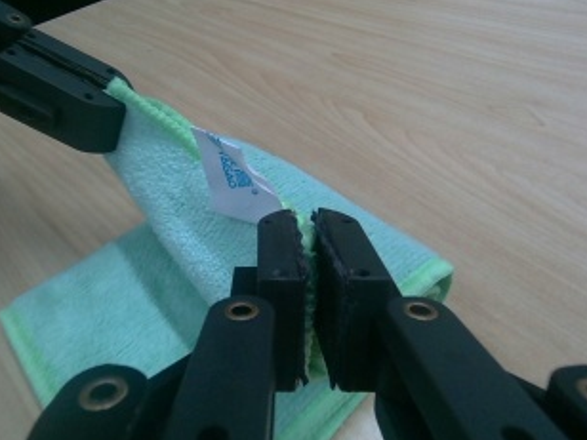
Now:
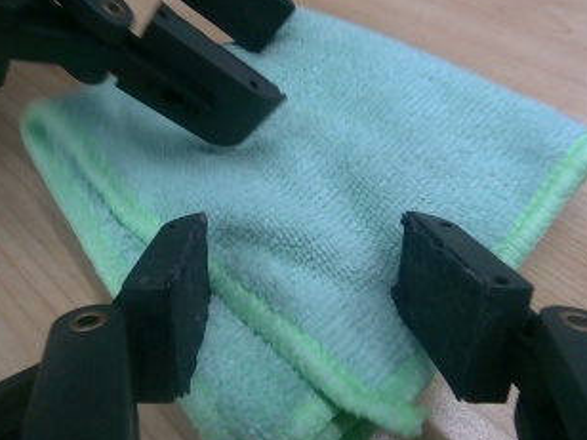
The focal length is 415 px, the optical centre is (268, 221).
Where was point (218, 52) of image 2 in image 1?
moved
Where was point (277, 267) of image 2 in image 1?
hidden
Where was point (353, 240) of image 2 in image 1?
hidden
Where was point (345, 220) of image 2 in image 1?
hidden
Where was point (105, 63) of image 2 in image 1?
moved
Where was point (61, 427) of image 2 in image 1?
on the gripper
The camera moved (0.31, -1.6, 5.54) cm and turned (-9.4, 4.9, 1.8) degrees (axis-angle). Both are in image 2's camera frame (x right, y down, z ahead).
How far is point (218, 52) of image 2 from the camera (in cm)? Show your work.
Match in image 1: it moved, so can't triangulate
Estimated depth ≈ 10.4 cm
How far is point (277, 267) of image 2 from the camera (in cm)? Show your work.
Match in image 1: hidden, so can't triangulate
Estimated depth ≈ 9.3 cm
